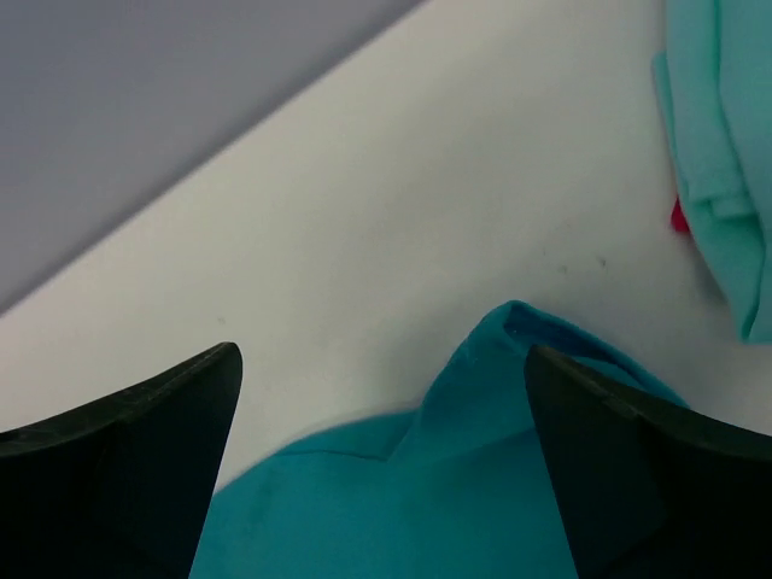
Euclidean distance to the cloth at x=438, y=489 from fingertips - 3.9 inches
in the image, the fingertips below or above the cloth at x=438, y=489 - above
